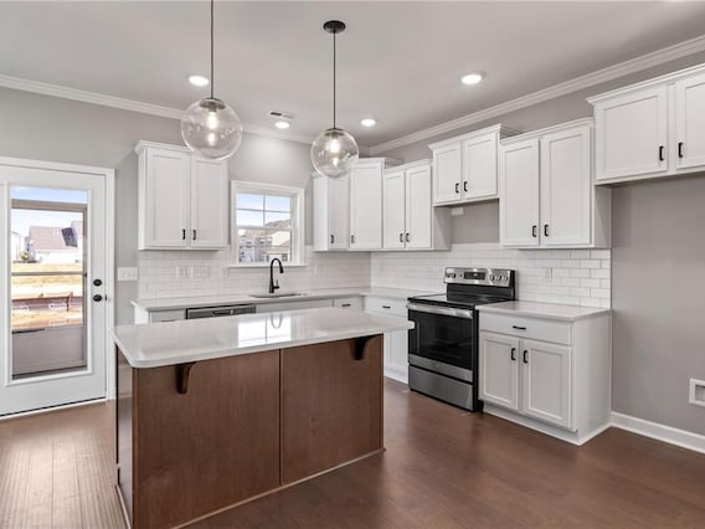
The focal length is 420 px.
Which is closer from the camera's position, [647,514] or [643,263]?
[647,514]

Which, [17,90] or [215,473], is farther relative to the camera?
[17,90]

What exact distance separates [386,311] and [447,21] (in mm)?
2831

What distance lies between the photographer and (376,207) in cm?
498

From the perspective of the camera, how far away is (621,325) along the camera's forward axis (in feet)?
10.9

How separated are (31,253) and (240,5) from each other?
272 cm

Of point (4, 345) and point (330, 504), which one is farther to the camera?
point (4, 345)

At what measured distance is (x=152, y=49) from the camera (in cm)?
292

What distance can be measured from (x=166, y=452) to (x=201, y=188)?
106 inches

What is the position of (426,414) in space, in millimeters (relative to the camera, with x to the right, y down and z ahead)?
(623, 1268, 3581)

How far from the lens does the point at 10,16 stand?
2.51m

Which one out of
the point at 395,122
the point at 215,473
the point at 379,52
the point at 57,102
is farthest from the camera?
the point at 395,122

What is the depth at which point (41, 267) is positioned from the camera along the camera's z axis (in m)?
3.53

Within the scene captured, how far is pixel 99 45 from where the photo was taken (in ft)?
9.38

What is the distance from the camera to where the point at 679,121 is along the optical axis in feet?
8.95

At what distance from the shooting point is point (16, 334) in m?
3.45

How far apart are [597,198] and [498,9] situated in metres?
1.55

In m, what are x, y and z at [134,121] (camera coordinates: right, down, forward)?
(-2.10, -1.38, 3.97)

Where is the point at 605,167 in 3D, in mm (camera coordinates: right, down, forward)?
(1803, -696, 3063)

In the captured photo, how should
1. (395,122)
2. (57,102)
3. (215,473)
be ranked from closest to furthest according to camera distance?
(215,473) → (57,102) → (395,122)

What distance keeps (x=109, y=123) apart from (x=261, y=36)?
1.98 metres

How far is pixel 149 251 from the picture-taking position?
402 cm

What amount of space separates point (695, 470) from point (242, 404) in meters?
2.81
